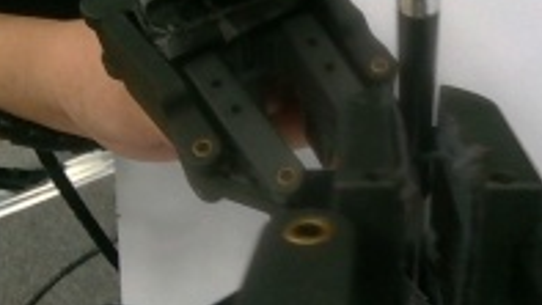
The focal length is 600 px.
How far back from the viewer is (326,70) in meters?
0.175

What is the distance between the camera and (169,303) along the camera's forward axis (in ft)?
1.021

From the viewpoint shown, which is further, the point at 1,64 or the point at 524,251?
the point at 1,64

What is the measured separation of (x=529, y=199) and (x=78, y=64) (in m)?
0.217

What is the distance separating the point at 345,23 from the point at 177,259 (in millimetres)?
193

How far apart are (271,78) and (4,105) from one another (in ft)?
0.507

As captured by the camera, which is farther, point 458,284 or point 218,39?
point 218,39

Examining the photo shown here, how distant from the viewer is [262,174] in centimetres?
15.4

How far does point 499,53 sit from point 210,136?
24.6cm

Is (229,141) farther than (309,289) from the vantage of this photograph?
Yes

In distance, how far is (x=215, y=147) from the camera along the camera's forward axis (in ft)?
0.526

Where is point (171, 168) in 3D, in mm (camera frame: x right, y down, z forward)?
(-58, 9, 377)

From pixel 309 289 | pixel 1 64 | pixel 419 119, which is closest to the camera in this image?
pixel 309 289

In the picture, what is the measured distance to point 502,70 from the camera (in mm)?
335

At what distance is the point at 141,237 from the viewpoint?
1.145 ft

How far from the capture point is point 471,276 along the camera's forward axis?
2.91 inches

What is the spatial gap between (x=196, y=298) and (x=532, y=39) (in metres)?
0.241

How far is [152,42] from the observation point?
0.172 metres

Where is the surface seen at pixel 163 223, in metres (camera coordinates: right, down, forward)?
(-0.058, 0.039, 0.350)

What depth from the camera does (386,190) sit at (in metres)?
0.074

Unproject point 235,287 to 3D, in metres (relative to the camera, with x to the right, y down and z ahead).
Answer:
(-0.016, 0.066, 0.304)

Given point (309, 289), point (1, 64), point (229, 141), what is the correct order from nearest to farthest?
1. point (309, 289)
2. point (229, 141)
3. point (1, 64)
